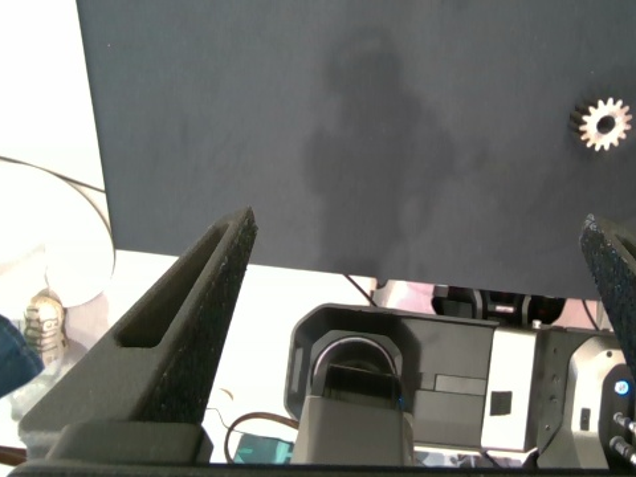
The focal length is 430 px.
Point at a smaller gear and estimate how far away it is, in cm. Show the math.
Position in the image: (602, 119)
Endpoints: (580, 134), (629, 114)
Size in pixels = √((629 − 580)² + (134 − 114)²) = 53 px
Real size ≈ 4.0 cm
Distance = focal length × real size / size in pixels = 430 × 4.0 / 53 = 32.5 cm
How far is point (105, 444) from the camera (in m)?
0.061
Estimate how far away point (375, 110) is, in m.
0.365
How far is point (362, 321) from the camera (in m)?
0.487
